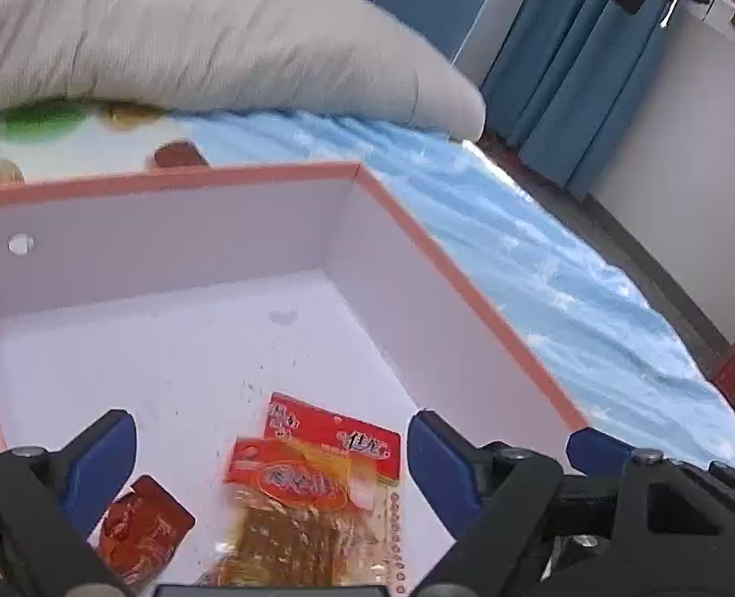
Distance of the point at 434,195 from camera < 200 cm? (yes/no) yes
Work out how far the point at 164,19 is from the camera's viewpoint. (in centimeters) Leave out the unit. 59.6
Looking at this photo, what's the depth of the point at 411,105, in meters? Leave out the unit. 0.773
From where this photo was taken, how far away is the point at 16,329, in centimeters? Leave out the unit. 36.6
